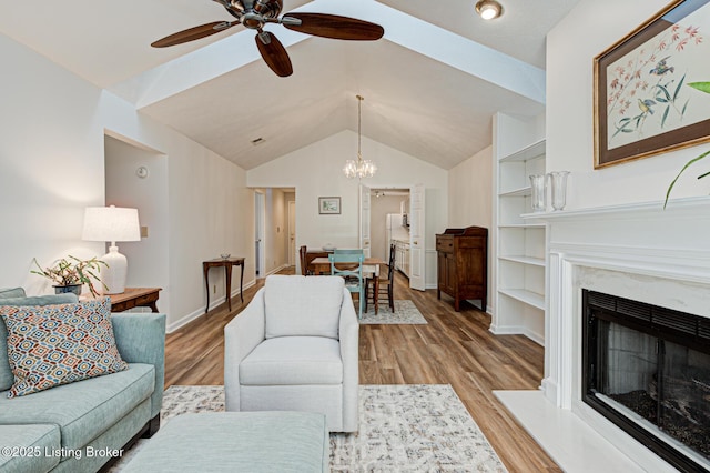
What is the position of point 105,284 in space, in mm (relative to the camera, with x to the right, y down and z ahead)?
(-2035, 394, 2943)

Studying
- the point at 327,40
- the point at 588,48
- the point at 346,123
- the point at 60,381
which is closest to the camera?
the point at 60,381

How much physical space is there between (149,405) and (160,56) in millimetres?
2733

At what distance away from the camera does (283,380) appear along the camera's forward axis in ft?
6.63

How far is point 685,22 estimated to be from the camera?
61.9 inches

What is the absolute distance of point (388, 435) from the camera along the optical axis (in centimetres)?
208

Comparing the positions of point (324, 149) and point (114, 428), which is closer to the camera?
point (114, 428)

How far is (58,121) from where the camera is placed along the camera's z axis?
2.69m

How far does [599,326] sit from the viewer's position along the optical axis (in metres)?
2.18

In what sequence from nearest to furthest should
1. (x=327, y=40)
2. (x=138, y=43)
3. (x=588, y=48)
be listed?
(x=588, y=48)
(x=138, y=43)
(x=327, y=40)

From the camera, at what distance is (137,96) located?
3570 millimetres

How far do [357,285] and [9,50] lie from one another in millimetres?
3913

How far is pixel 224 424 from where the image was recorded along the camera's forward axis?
1.37 m

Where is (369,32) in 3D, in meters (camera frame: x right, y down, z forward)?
(0.09, -1.17, 2.06)

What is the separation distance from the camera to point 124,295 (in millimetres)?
2863

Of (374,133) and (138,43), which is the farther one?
(374,133)

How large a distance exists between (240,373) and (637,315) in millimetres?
2150

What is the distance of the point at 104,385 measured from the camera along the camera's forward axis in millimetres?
1669

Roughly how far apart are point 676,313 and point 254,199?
741cm

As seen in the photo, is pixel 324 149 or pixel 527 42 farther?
pixel 324 149

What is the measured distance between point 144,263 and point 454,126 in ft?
14.2

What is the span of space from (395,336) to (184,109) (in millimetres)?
3460

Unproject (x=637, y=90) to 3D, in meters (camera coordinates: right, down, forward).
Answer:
(1.44, -0.75, 1.84)
